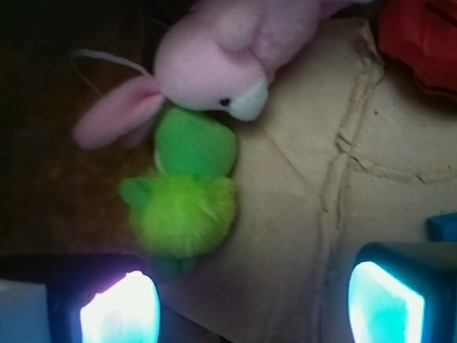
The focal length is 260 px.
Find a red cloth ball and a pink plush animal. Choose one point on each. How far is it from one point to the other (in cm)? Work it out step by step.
Red cloth ball: at (443, 29), depth ~ 7.0 cm
Pink plush animal: at (219, 57), depth ~ 8.7 cm
Gap in the image plane ~ 6.8 cm
Depth gap = 8.7 - 7.0 = 1.7 cm
Total distance = sqrt(gap in the image plane**2 + depth gap**2) = sqrt(6.8**2 + 1.7**2) = 7.0 cm
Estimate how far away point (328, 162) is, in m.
0.118
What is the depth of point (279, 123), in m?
0.127
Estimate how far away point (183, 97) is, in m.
0.094
